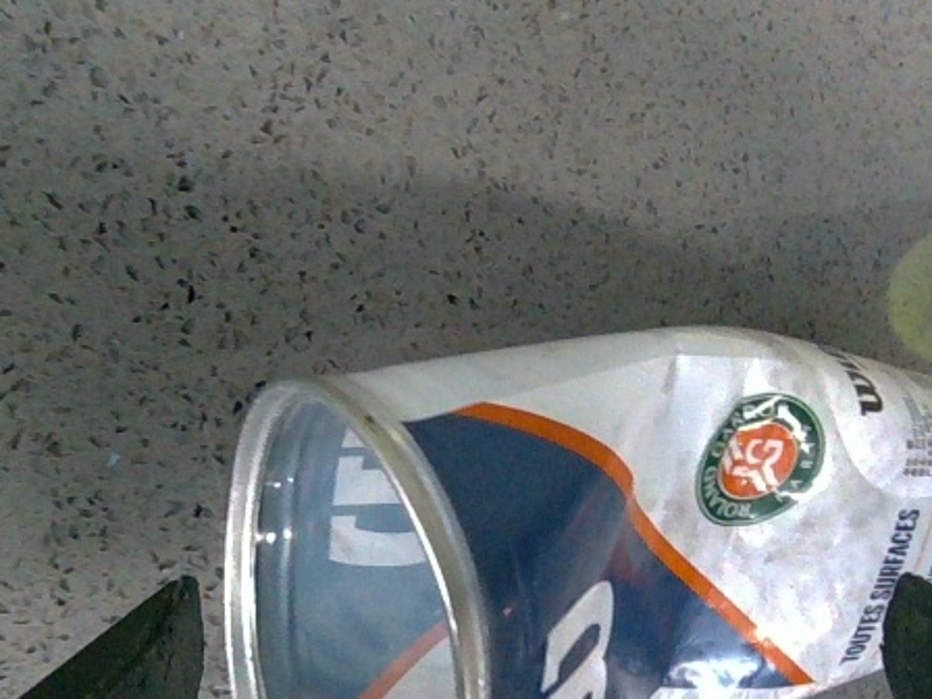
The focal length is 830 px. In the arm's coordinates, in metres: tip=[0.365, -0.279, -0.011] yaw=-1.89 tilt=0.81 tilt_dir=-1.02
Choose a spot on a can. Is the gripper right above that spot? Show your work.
Can: at (450, 579)
Going straight down, the gripper lands at: (520, 609)
Offset right in the image ≈ -0.011 m
Offset up in the image ≈ 0.005 m
Image right, in the arm's axes = (cos(yaw), sin(yaw)) = (cos(-1.89), sin(-1.89)) = (-0.314, -0.949)
Image up, in the arm's axes = (-sin(yaw), cos(yaw)) = (0.949, -0.314)
Move = offset right · image right + offset up · image up = -0.011 · (-0.314, -0.949) + 0.005 · (0.949, -0.314) = (0.008, 0.009) m
Target = tip + move = (0.365, -0.279) + (0.008, 0.009) = (0.373, -0.270) m
Distance to move = √(0.008² + 0.009²) = 0.012 m
Lined up (within 0.02 m)? 0.012 < 0.02, so yes
